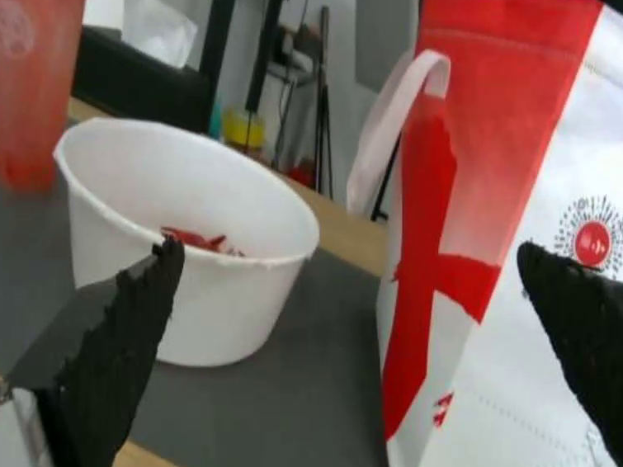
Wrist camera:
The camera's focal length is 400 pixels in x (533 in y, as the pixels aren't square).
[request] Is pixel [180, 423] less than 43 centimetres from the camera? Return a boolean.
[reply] True
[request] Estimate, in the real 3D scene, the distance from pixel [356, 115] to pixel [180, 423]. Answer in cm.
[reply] 282.6 centimetres.
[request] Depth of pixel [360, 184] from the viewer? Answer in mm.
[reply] 343 millimetres.
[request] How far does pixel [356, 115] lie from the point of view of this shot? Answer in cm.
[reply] 297.7 centimetres.
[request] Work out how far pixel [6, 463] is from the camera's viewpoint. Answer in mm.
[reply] 61 millimetres.
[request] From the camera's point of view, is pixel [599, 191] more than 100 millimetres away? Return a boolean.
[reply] True
